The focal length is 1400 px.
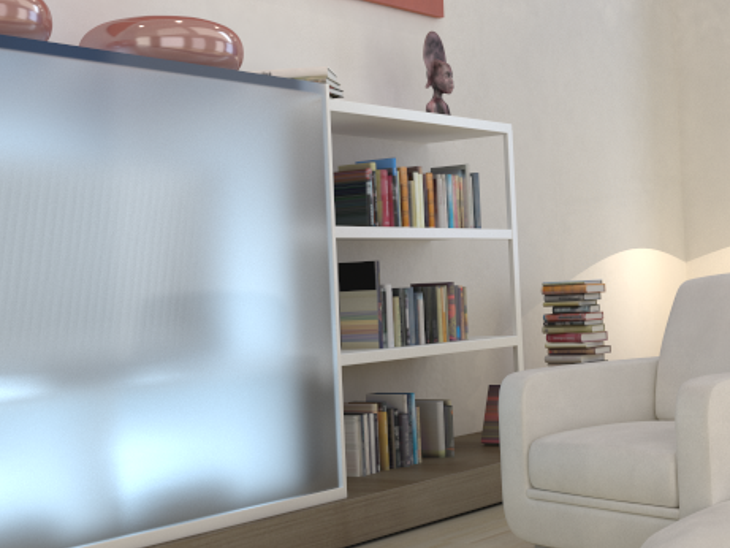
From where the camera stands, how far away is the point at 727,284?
4.56m

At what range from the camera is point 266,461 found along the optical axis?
14.5 ft

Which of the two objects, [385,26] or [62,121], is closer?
[62,121]

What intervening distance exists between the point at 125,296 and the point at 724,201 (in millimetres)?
5388

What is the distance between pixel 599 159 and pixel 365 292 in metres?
2.78

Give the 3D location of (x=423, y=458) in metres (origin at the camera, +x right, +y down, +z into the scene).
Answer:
(0.24, 0.75, 5.72)

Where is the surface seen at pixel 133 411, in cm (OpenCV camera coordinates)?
(-65, 38, 397)

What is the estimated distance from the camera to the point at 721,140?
8.50 meters

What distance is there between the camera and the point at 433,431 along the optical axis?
5716mm

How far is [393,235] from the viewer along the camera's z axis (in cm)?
539

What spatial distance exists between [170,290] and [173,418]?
37 cm

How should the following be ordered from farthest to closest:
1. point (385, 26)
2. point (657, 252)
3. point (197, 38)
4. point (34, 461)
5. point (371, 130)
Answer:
point (657, 252), point (385, 26), point (371, 130), point (197, 38), point (34, 461)

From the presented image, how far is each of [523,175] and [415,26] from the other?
1114 millimetres

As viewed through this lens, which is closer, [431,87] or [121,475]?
[121,475]

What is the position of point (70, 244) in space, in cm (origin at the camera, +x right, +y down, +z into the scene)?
(-79, -8, 381)

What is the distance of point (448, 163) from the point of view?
6.56m

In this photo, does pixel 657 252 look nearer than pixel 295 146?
No

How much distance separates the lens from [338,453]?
470 centimetres

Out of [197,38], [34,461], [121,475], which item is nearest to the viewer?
[34,461]

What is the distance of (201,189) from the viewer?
4230mm

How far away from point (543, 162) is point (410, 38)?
1.28 m

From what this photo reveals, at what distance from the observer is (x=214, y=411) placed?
13.9 feet

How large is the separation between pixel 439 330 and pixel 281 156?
146 centimetres
